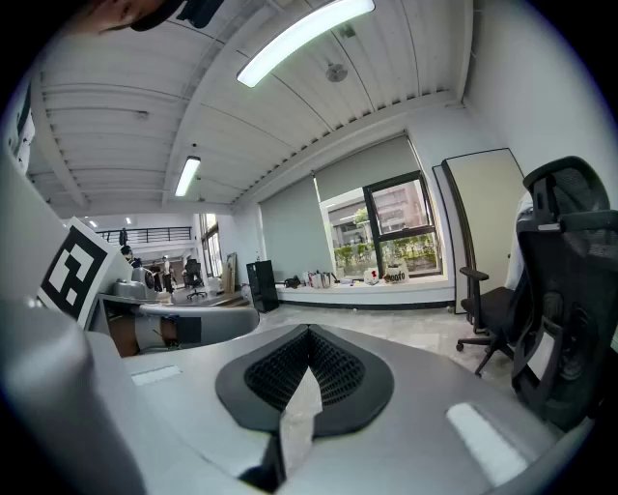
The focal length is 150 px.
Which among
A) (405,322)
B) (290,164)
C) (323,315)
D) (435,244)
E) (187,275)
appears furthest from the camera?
(187,275)

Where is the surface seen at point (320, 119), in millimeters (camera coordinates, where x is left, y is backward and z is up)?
(-139, -1615, 1781)

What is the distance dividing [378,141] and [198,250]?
505.0 centimetres

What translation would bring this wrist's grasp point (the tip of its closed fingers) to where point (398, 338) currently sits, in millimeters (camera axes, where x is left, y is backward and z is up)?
(-840, -1018, -794)

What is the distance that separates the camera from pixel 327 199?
2.404 meters

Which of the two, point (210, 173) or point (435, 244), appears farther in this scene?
point (210, 173)

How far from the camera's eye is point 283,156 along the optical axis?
2312 mm

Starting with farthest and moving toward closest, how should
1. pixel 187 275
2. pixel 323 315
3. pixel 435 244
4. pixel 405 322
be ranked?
1. pixel 187 275
2. pixel 323 315
3. pixel 435 244
4. pixel 405 322

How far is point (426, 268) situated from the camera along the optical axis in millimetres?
1673

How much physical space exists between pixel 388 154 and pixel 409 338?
2329 mm

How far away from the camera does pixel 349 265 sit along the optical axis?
2393mm

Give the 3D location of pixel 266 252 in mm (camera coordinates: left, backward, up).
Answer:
(1004, -3325, -90)

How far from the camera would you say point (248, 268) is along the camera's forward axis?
106.89 inches

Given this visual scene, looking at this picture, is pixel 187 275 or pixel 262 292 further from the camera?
pixel 187 275

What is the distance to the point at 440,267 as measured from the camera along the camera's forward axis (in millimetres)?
1545

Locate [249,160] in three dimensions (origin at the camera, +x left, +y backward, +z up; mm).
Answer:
(1031, -2164, 1521)

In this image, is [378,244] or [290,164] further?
[290,164]

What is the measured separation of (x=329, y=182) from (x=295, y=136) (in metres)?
0.911

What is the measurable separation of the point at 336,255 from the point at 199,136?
8.931 ft

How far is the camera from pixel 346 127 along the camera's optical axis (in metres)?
1.783

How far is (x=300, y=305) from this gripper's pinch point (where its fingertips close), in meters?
2.721

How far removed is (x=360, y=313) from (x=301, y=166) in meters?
2.608

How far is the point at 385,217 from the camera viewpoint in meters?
1.960

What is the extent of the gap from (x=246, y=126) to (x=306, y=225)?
1.830m

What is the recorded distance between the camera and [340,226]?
2427 mm

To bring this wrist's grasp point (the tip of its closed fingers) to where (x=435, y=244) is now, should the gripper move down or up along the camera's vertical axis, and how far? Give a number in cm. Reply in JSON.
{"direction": "up", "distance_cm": 11.8}

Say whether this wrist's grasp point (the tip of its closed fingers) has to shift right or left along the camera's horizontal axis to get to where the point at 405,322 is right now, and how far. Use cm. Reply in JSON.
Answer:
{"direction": "right", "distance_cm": 106.4}
